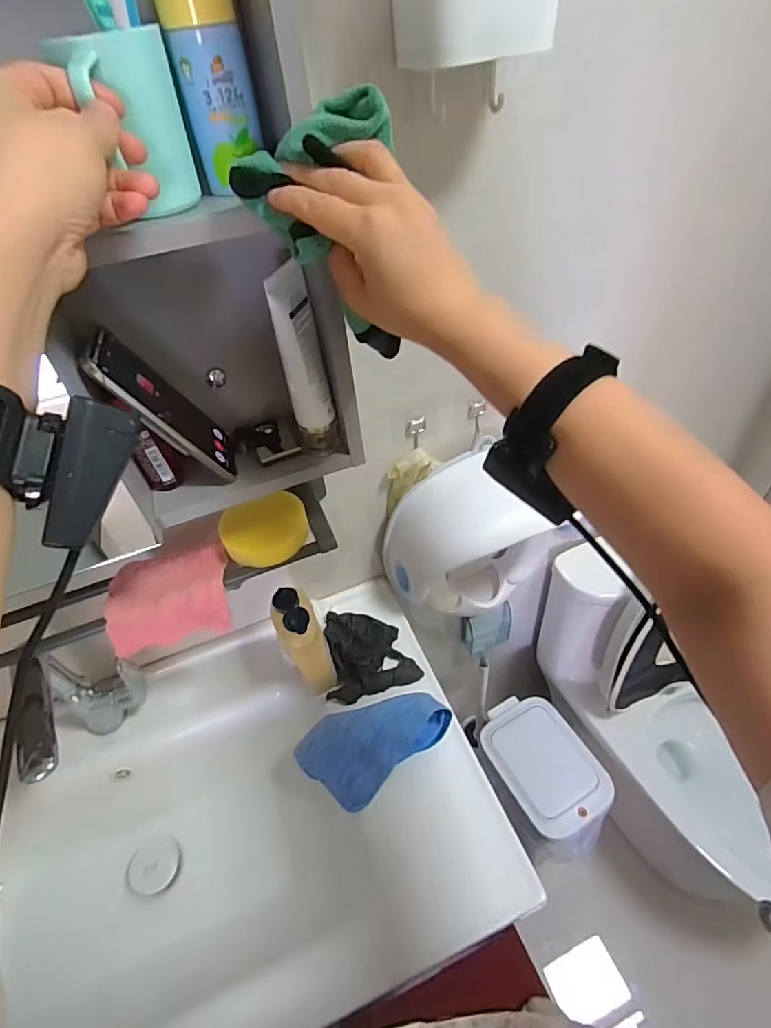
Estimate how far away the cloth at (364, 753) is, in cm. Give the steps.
Edge pixels: (325, 789), (430, 694)
Real span ≈ 18.4 cm
Apparent span = √((430 - 325)² + (789 - 694)²) = 142 px
Focal length ≈ 500 px
Depth = focal length × real span / apparent span = 500 × 18.4 / 142 = 64.8 cm
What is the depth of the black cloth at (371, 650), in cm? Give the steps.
Edge pixels: (335, 672), (424, 672)
Real span ≈ 13.3 cm
Apparent span = 424 - 335 = 89 px
Depth = focal length × real span / apparent span = 500 × 13.3 / 89 = 74.7 cm
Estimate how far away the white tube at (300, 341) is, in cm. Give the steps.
Edge pixels: (281, 265), (324, 449)
Real span ≈ 17.3 cm
Apparent span = √((324 - 281)² + (449 - 265)²) = 189 px
Depth = focal length × real span / apparent span = 500 × 17.3 / 189 = 45.8 cm
